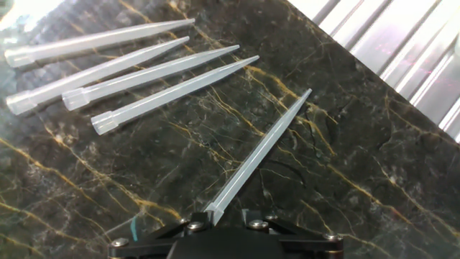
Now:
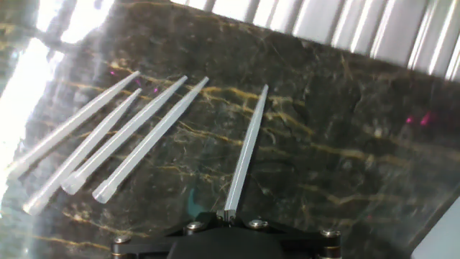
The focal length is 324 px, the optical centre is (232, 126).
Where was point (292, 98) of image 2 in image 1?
[328, 112]
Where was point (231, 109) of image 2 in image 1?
[266, 97]
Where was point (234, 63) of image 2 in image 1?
[287, 55]
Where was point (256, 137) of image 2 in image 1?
[280, 136]
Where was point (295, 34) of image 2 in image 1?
[352, 54]
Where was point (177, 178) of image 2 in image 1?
[184, 143]
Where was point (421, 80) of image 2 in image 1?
[447, 145]
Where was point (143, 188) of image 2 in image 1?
[145, 138]
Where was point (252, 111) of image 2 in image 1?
[286, 108]
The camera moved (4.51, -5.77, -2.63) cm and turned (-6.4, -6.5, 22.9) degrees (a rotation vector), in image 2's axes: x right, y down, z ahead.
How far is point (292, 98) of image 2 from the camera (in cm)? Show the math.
Match in image 1: (328, 112)
Lens distortion: small
With the camera's turn undone = (328, 112) rotated by (6.4, 6.5, -22.9) degrees = (349, 29)
Disparity in y = 29 - 98 = -69 px
Pixels from centre = 29 - 126 = -97 px
Depth = (focal length * move down - pixels from centre * move ahead) / disparity = (324 * (-5.77) - (-97) * (-2.63)) / (-69) = (-1869.48 - 255.11) / (-69) = -2124.59 / (-69) = 30.8 cm
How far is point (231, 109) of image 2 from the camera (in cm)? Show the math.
Match in image 1: (266, 97)
Lens distortion: small
With the camera's turn undone = (266, 97) rotated by (6.4, 6.5, -22.9) degrees = (282, 41)
Disparity in y = 41 - 109 = -68 px
Pixels from centre = 41 - 126 = -85 px
Depth = (focal length * move down - pixels from centre * move ahead) / disparity = (324 * (-5.77) - (-85) * (-2.63)) / (-68) = (-1869.48 - 223.55) / (-68) = -2093.03 / (-68) = 30.8 cm
